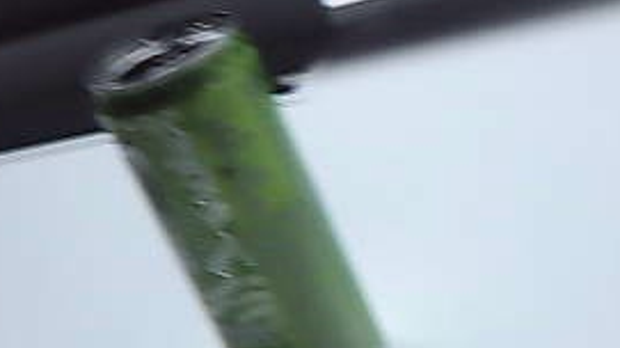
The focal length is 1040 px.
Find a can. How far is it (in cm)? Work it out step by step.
Location: (181, 97)
Edge pixels: (178, 255), (311, 189)
Size in pixels = sqrt((311 - 178)^2 + (255 - 189)^2) = 148 px
Actual size: about 5.1 cm
Distance from the camera = focal length * actual size / size in pixels = 1040 * 5.1 / 148 = 35.8 cm
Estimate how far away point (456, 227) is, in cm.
46.1
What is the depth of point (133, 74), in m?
0.349
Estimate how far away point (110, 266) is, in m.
0.553
